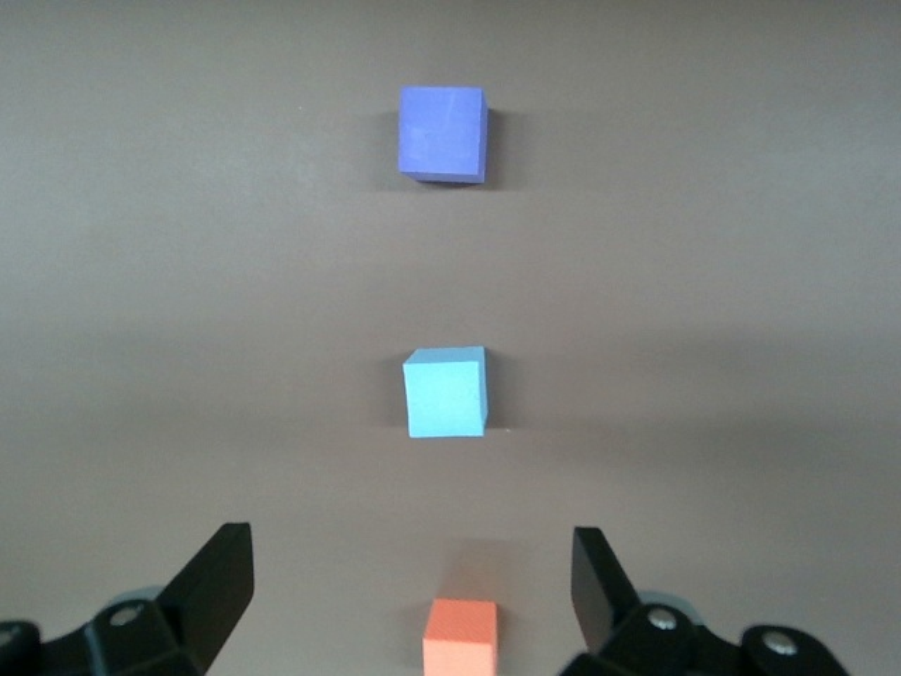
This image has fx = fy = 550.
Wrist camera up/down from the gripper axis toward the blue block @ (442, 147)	up
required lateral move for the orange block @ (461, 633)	right
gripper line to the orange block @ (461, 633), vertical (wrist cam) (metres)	down 0.238
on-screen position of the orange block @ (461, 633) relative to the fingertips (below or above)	below
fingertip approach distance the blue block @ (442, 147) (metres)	0.252
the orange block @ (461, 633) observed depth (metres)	0.484
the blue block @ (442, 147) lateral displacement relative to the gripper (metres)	right 0.005
